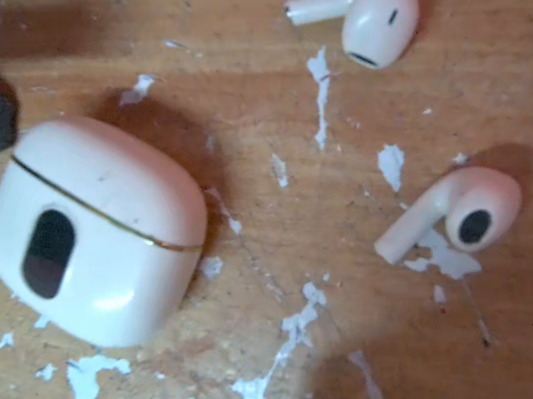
Input: The charging case width? Measure in cm.
Output: Close to 5.1cm.
Input: What distance separates the charging case from the camera? Measure in cm.
Output: Maybe 9.9cm.
